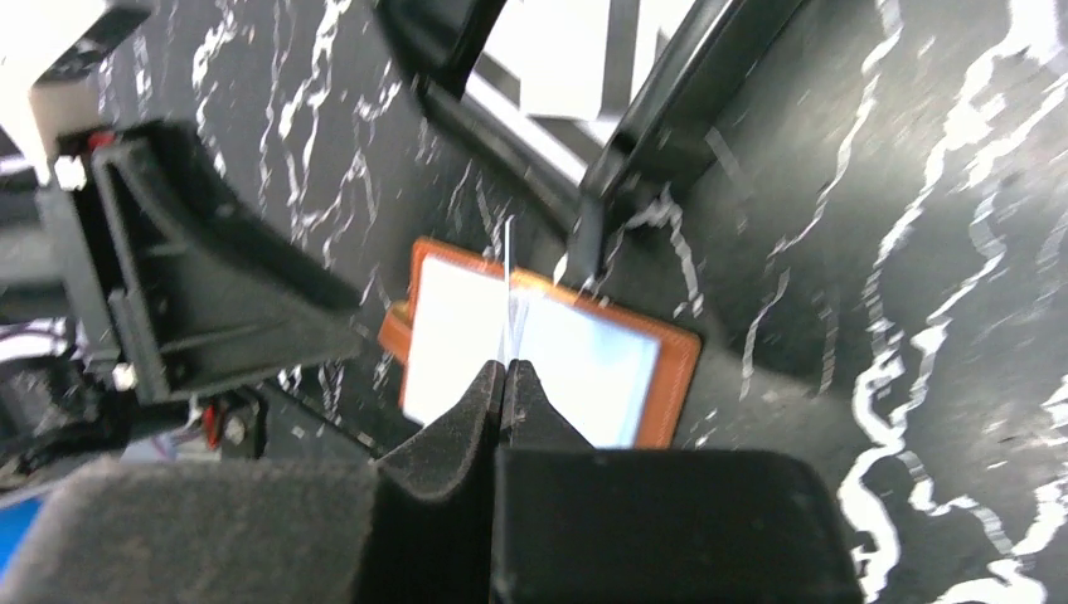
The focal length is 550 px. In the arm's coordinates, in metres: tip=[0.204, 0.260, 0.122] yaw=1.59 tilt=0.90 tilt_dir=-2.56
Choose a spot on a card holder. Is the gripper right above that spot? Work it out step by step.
Card holder: pixel (680, 345)
Spot straight below the gripper: (645, 319)
Offset right in the image ≈ 0.016 m
Offset up in the image ≈ -0.010 m
Image right, in the arm's axes = (cos(yaw), sin(yaw)) = (cos(1.59), sin(1.59)) = (-0.019, 1.000)
Image up, in the arm's axes = (-sin(yaw), cos(yaw)) = (-1.000, -0.019)
Move = offset right × image right + offset up × image up = 0.016 × (-0.019, 1.000) + (-0.010) × (-1.000, -0.019) = (0.010, 0.016) m
Target = tip + move = (0.204, 0.260) + (0.010, 0.016) = (0.214, 0.276) m
Length of the move = √(0.010² + 0.016²) = 0.019 m
Lined up (within 0.02 m)? 0.019 < 0.02, so yes
